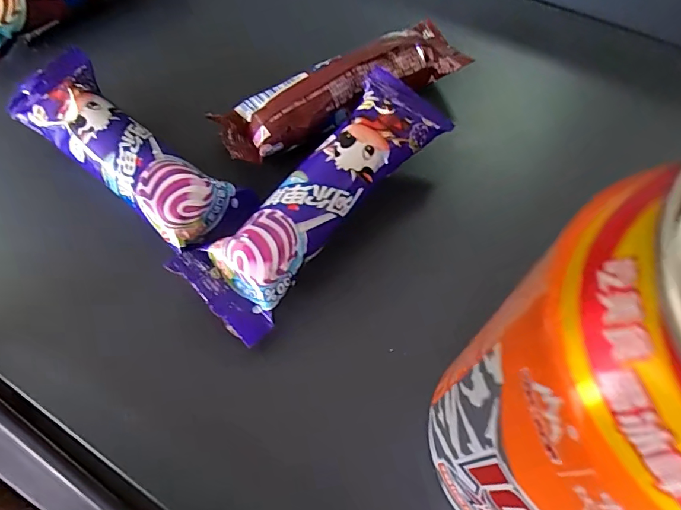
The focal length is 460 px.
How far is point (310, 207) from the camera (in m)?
0.159
